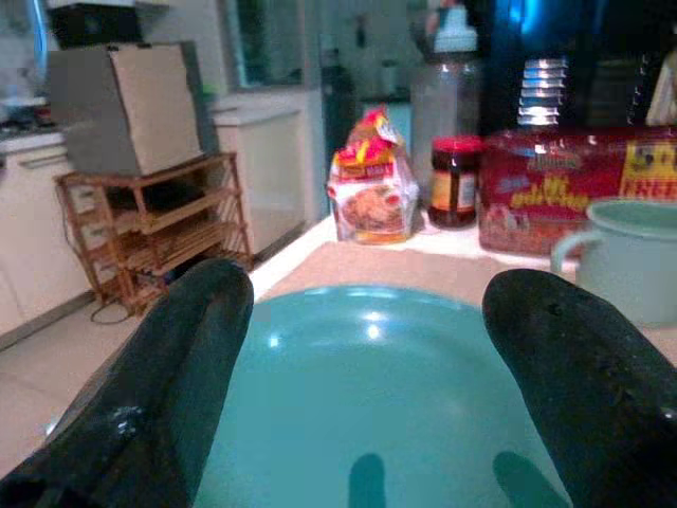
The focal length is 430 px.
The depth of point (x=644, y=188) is 16 inches.
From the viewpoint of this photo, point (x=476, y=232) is 21 inches away.
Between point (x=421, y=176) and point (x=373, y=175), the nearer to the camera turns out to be point (x=373, y=175).
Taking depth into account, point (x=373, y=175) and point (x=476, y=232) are 6 inches apart.
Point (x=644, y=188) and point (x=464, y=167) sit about 7 inches from each other.
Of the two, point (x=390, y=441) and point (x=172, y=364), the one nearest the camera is point (x=172, y=364).
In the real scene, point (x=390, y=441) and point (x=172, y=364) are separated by 8 inches, point to point.
